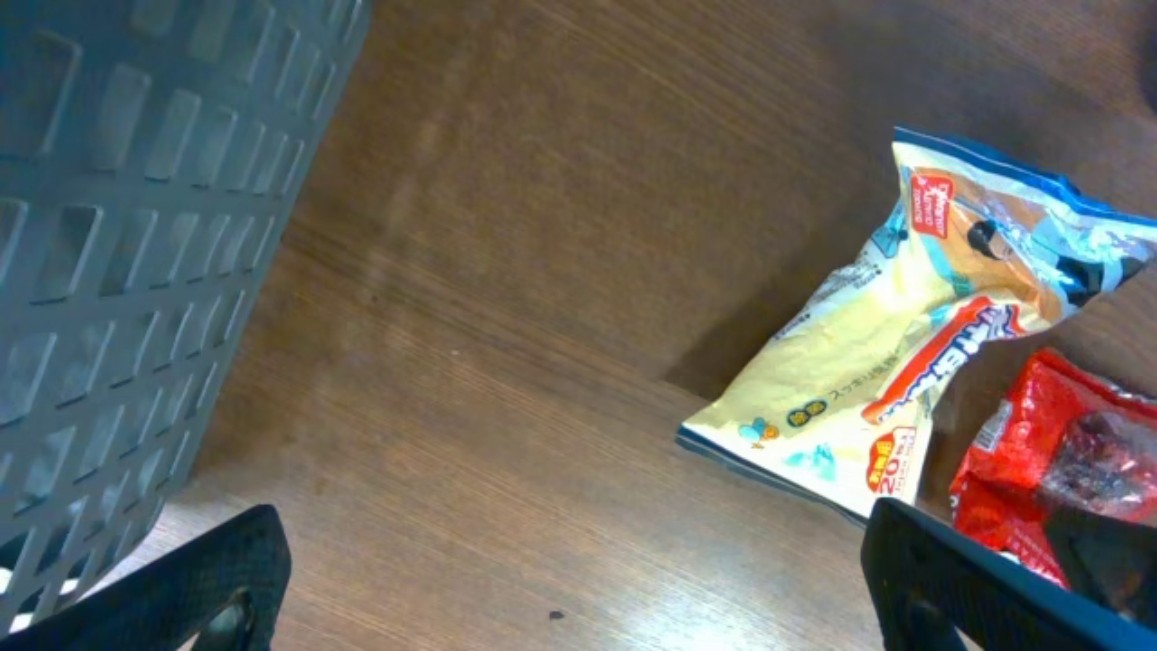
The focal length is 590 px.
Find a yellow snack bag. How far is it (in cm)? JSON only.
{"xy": [995, 252], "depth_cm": 23.5}
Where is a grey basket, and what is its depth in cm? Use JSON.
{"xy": [170, 93], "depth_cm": 15.8}
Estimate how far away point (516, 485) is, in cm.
32.7
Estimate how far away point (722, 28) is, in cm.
30.1
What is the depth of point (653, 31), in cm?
30.0
